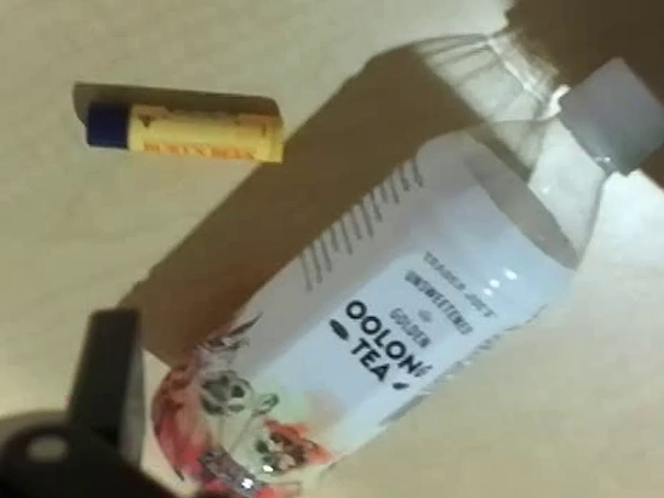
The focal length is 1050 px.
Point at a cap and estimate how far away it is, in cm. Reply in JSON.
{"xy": [611, 113], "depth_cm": 33.6}
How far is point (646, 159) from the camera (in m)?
0.37
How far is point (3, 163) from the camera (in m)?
0.38
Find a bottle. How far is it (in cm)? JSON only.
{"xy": [434, 270], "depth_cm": 32.6}
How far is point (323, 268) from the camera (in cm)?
35.5
